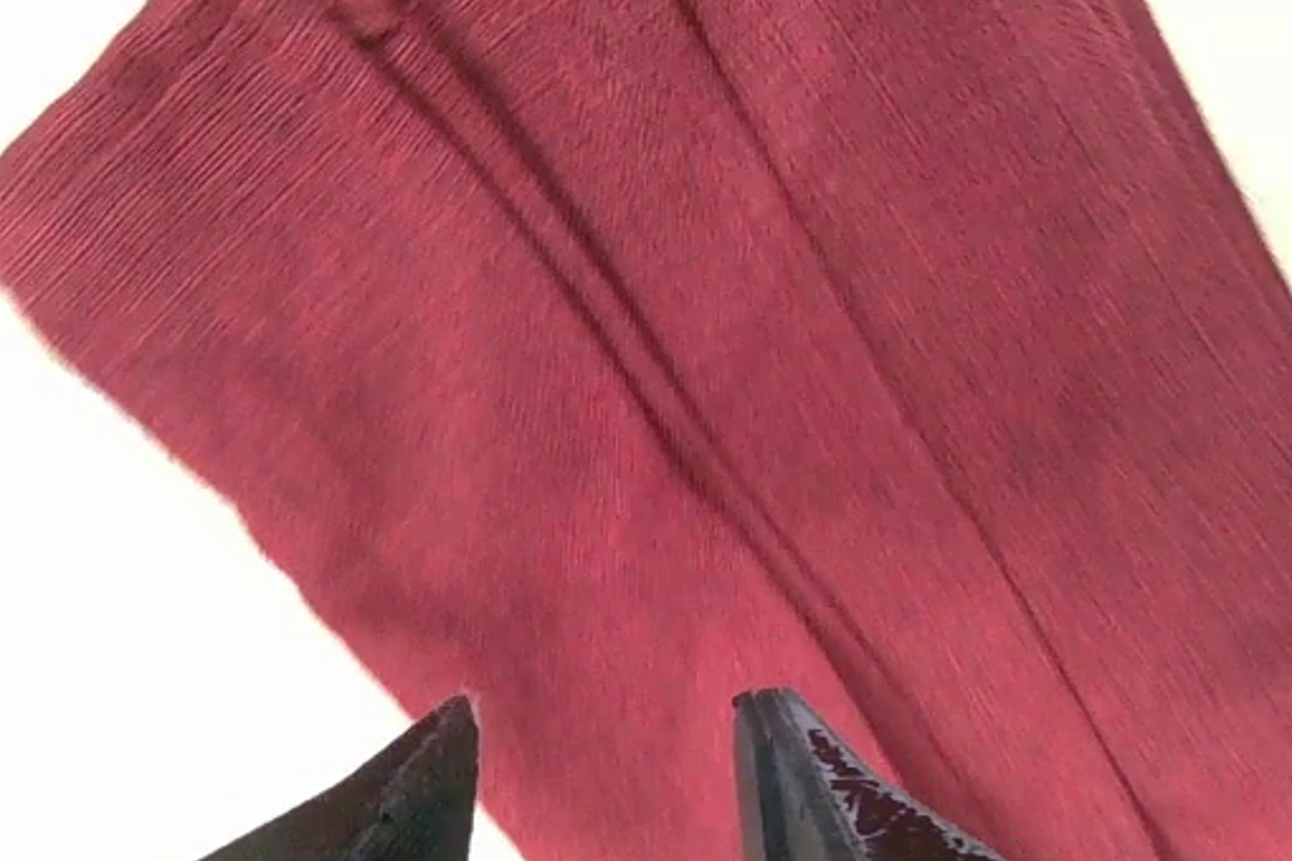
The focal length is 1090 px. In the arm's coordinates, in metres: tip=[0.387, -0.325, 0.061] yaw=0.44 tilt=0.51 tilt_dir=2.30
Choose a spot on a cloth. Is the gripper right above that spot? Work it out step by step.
Cloth: at (659, 264)
Spot straight below the gripper: (666, 610)
Offset right in the image ≈ -0.001 m
Offset up in the image ≈ 0.056 m
Image right, in the arm's axes = (cos(yaw), sin(yaw)) = (cos(0.44), sin(0.44)) = (0.905, 0.426)
Image up, in the arm's axes = (-sin(yaw), cos(yaw)) = (-0.426, 0.905)
Move = offset right · image right + offset up · image up = -0.001 · (0.905, 0.426) + 0.056 · (-0.426, 0.905) = (-0.025, 0.050) m
New position = tip + move = (0.387, -0.325) + (-0.025, 0.050) = (0.362, -0.275) m
Length of the move = √((-0.025)² + 0.050²) = 0.056 m
Lined up (within 0.02 m)? 0.056 ≥ 0.02, so no
